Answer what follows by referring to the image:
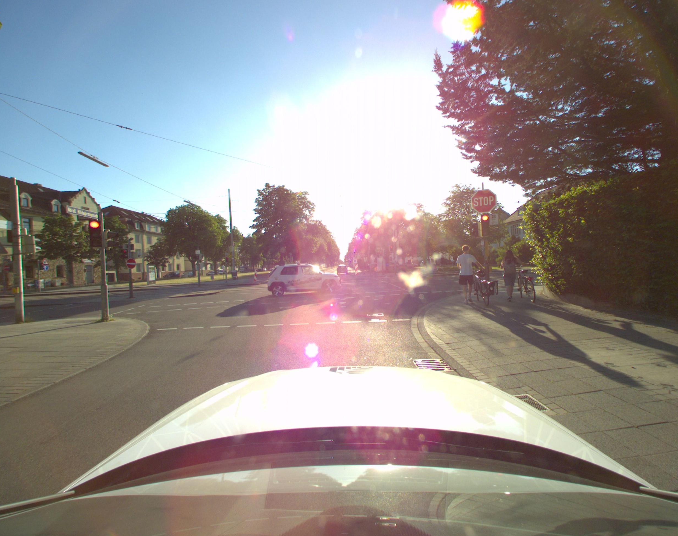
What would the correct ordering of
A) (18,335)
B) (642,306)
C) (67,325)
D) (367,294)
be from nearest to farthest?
(642,306)
(18,335)
(67,325)
(367,294)

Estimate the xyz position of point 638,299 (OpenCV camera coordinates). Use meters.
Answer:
(6.14, 0.64, 5.24)

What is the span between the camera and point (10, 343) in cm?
576

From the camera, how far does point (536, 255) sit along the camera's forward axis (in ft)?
28.5

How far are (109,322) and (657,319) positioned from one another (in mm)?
13562

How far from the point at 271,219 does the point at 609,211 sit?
35487 millimetres

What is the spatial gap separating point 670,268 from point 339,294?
34.5ft

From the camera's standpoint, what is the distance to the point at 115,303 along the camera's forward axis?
13.9 meters

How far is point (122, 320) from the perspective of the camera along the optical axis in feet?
29.2

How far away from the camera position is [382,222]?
37.0 m

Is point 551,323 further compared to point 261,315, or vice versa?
point 261,315

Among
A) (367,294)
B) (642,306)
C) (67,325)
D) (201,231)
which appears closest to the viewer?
(642,306)

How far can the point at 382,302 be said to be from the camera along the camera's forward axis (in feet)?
33.6

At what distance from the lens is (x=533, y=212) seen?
7.97 m

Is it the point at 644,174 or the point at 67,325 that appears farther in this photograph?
the point at 67,325

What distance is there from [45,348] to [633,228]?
1161 cm

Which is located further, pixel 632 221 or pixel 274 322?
pixel 274 322

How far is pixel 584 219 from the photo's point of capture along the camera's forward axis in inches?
232

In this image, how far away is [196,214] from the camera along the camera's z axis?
58834 millimetres

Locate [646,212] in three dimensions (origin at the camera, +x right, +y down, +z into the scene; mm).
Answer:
(5665, -1017, 4687)

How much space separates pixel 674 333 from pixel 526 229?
5.19 meters

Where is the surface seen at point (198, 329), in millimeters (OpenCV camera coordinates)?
(-3588, 1539, 6918)

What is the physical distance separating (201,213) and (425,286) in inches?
2206
